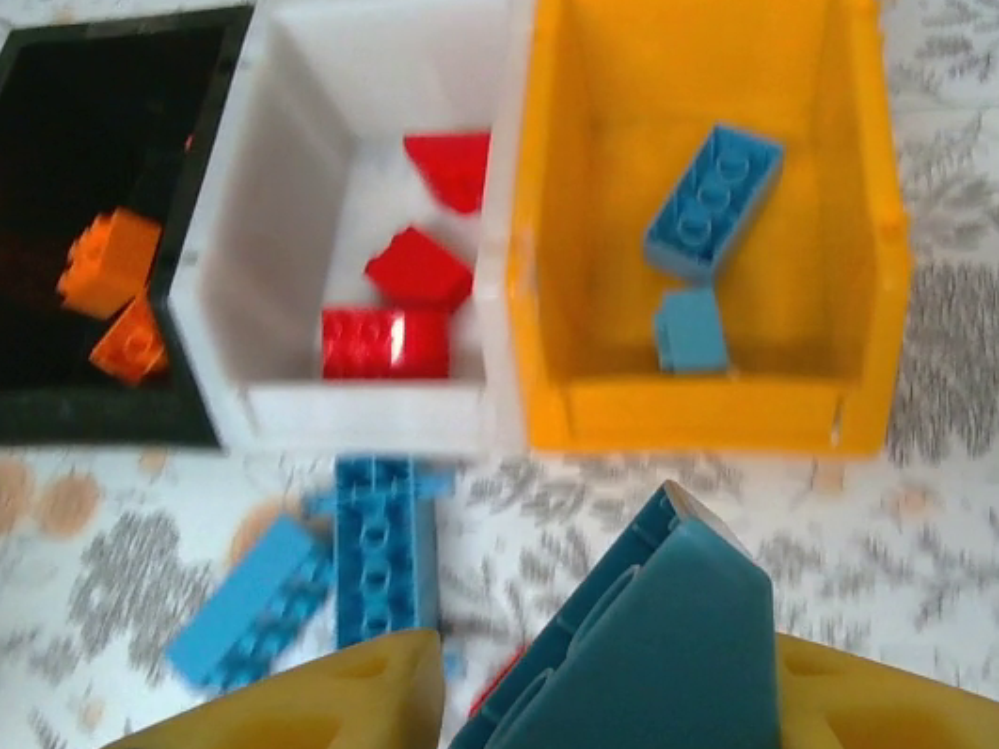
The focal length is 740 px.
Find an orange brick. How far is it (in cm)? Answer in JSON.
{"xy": [110, 258], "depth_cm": 31.5}
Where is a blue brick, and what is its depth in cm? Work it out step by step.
Pixel: (719, 192)
Edges: (670, 272), (757, 135)
Span in the image = √((757 - 670)² + (272 - 135)²) = 162 px
True span ≈ 6.8 cm
Depth = focal length × true span / span in the image = 740 × 6.8 / 162 = 31.1 cm
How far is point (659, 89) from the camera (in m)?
0.319
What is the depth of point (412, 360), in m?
0.291
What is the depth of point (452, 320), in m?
0.317
